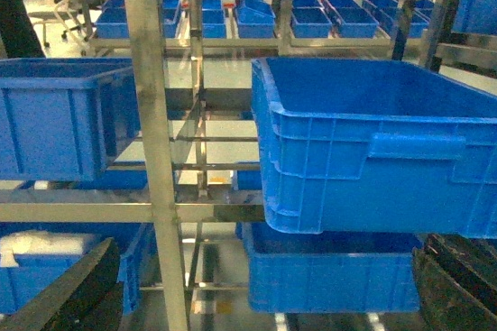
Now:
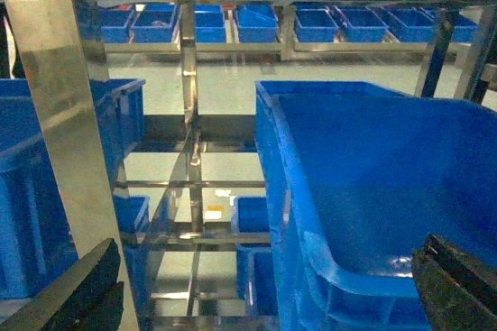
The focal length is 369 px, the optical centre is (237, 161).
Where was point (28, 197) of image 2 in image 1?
[98, 111]
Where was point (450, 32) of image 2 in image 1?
[411, 16]
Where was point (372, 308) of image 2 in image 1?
[301, 127]
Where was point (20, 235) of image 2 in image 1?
[93, 135]
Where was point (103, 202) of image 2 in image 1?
[161, 91]
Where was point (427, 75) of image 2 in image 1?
[393, 52]
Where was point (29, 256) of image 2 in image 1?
[97, 152]
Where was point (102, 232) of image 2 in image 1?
[156, 112]
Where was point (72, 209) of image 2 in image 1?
[140, 96]
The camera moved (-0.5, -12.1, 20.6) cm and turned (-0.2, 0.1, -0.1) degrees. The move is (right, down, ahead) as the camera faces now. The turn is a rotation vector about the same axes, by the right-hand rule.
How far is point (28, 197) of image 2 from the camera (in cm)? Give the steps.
Same point in image 1: (98, 111)
Lens distortion: small
Corrected for the turn = (98, 111) rotated by (0.2, -0.1, 0.1) degrees = (97, 109)
Disparity in y = 109 - 197 = -88 px
Pixels from centre = 109 - 161 = -52 px
Depth = (focal length × move down - pixels from centre × move ahead) / disparity = (369 × (-12.1) - (-52) × 20.6) / (-88) = (-4464.9 - (-1071.2)) / (-88) = -3393.7 / (-88) = 38.6 cm
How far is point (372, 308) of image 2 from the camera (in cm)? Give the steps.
Same point in image 1: (301, 127)
Lens distortion: small
Corrected for the turn = (301, 127) rotated by (0.2, -0.1, 0.1) degrees = (300, 126)
Disparity in y = 126 - 308 = -182 px
Pixels from centre = 126 - 161 = -35 px
Depth = (focal length × move down - pixels from centre × move ahead) / disparity = (369 × (-12.1) - (-35) × 20.6) / (-182) = (-4464.9 - (-721)) / (-182) = -3743.9 / (-182) = 20.6 cm
